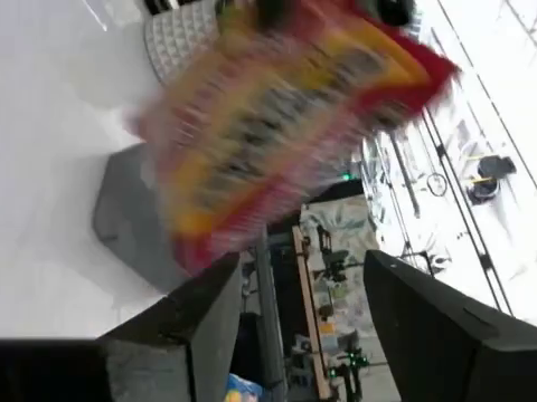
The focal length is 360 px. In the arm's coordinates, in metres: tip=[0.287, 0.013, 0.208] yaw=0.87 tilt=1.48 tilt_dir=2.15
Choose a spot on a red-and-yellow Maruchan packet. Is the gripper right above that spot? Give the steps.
Red-and-yellow Maruchan packet: at (261, 111)
Going straight down, the gripper lands: left of the picture
Error right in the picture ≈ -0.020 m (as if seen from straight overhead; perspective puts the point's pixel right of the landing spot)
Error up in the picture ≈ 0.072 m
Picture right, in the arm's axes = (cos(yaw), sin(yaw)) = (cos(0.87), sin(0.87)) = (0.645, 0.764)
Picture up, in the arm's axes = (-sin(yaw), cos(yaw)) = (-0.764, 0.645)
Move = error right × picture right + error up × picture up = -0.020 × (0.645, 0.764) + 0.072 × (-0.764, 0.645) = (-0.068, 0.031) m
Target = tip + move = (0.287, 0.013) + (-0.068, 0.031) = (0.219, 0.044) m
Distance to move = √((-0.068)² + 0.031²) = 0.075 m
Lined up (within 0.02 m)? 0.075 ≥ 0.02, so no
